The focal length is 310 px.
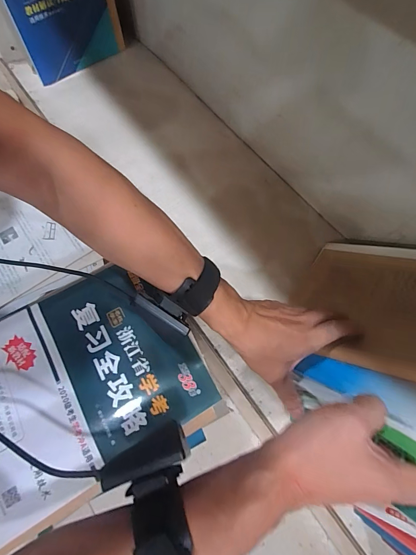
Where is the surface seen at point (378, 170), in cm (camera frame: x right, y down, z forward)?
(23.3, -15.3, 44.3)

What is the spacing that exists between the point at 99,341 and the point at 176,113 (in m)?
0.493

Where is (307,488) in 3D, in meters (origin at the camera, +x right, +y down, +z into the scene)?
(0.064, 0.139, 0.241)

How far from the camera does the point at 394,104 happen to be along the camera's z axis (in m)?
0.377

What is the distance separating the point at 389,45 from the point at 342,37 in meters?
0.056

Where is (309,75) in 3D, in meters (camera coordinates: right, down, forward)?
(0.143, -0.290, 0.427)

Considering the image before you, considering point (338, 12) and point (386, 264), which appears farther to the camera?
point (386, 264)

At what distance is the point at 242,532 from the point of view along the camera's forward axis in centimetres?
22.7

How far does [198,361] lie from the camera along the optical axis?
0.396 meters

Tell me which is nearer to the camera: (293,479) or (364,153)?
(293,479)

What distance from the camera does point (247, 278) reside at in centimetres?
53.3

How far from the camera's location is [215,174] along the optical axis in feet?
1.902

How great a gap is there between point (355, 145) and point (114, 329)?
1.371ft

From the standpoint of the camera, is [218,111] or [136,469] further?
[218,111]

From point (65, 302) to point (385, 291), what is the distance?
41.0cm

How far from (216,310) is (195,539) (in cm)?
16.8

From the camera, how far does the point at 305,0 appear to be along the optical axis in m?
0.351

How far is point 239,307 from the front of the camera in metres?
0.338

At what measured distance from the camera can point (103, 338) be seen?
1.264ft

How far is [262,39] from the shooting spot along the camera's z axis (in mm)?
436

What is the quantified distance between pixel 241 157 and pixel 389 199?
0.880ft

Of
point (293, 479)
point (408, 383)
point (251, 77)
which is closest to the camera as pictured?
point (293, 479)

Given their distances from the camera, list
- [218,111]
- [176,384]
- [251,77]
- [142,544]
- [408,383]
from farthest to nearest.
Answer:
[218,111], [251,77], [176,384], [408,383], [142,544]
